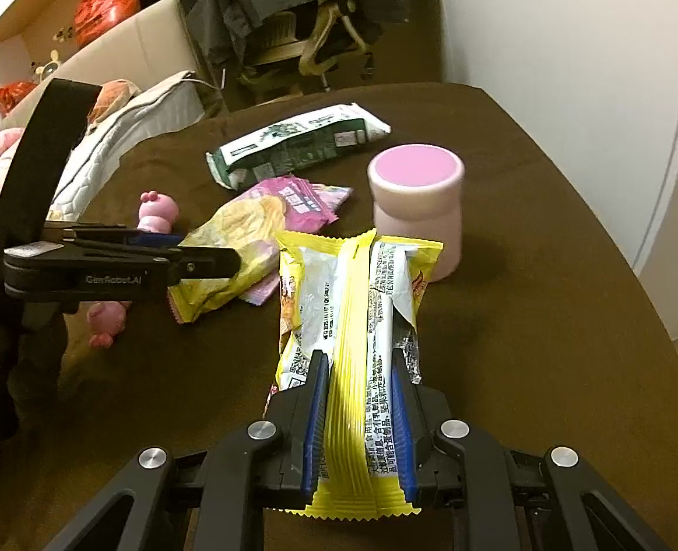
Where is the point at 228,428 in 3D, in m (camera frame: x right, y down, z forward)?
(-0.056, 0.076, 0.163)

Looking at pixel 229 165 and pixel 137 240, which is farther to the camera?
pixel 229 165

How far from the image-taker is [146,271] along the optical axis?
15.0 cm

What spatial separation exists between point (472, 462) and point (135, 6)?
1.82 meters

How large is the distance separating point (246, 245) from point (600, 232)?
246 millimetres

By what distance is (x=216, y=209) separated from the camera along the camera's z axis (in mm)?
303

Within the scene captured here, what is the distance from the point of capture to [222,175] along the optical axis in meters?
0.30

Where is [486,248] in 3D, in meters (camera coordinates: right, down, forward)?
(0.095, -0.018, 0.219)

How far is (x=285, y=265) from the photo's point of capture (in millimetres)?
148

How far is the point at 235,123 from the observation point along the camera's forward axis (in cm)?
43.5

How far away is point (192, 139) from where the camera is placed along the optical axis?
439 mm

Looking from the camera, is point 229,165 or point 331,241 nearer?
point 331,241

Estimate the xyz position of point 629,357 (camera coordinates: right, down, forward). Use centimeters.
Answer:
(15.6, 4.5, 14.4)

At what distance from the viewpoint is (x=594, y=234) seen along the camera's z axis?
207mm

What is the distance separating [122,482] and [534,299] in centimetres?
20.5

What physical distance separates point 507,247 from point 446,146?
144 mm

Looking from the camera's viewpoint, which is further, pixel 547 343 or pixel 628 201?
pixel 628 201

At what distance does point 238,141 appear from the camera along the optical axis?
0.33 meters

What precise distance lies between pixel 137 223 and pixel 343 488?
1.048 feet

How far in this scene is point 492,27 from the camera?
2.286 feet

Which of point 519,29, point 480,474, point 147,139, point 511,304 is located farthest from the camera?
point 519,29

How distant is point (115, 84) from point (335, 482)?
1526mm

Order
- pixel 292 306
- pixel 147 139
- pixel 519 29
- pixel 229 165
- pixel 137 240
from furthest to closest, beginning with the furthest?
pixel 519 29 > pixel 147 139 > pixel 229 165 > pixel 137 240 > pixel 292 306
